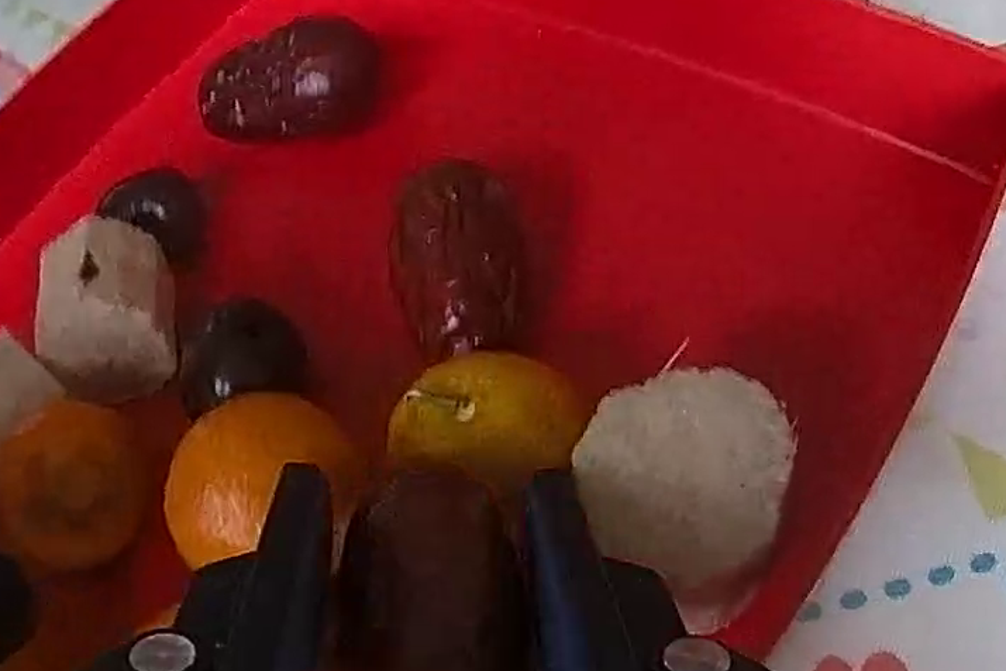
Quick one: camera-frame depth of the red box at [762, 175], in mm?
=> 176
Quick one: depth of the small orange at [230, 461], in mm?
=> 134
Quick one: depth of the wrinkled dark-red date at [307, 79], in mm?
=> 204
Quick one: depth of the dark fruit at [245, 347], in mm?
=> 163
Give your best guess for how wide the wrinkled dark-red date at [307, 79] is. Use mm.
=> 28
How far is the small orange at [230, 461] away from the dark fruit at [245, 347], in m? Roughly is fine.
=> 0.03
